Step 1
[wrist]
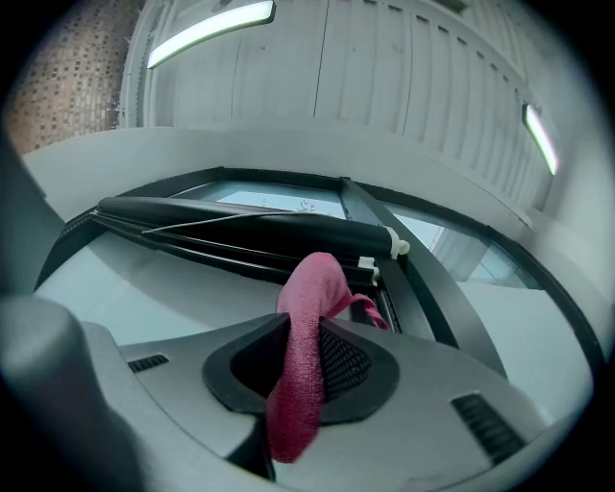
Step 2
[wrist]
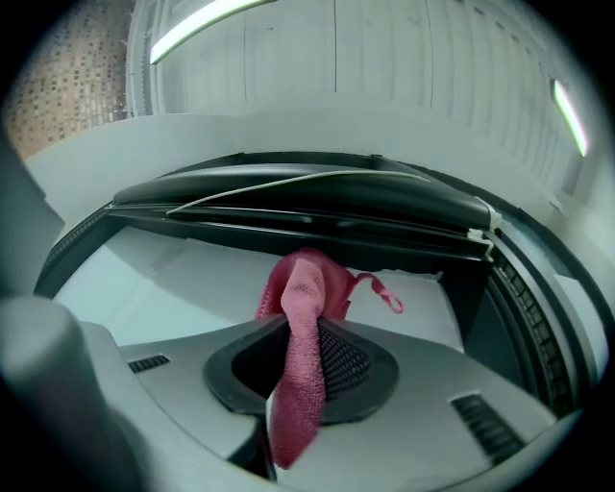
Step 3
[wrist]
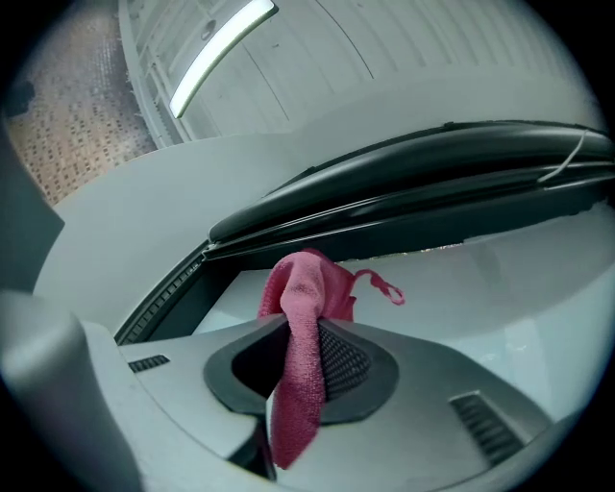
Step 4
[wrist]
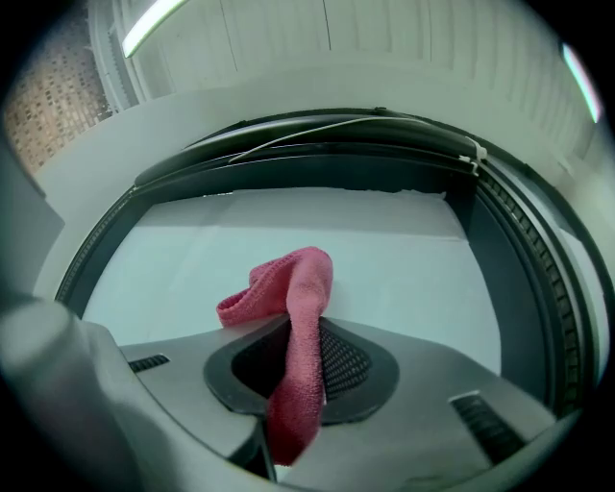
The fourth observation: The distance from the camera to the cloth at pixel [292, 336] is 4in.
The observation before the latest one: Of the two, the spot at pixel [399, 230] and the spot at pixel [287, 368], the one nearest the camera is the spot at pixel [287, 368].
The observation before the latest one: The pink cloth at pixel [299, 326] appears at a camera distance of 4in.
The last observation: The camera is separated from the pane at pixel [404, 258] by 6in.
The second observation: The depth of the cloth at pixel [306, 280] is 4in.
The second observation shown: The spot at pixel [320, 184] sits 5in from the camera.
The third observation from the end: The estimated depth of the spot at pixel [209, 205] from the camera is 5in.
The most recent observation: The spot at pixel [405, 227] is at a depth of 7in.
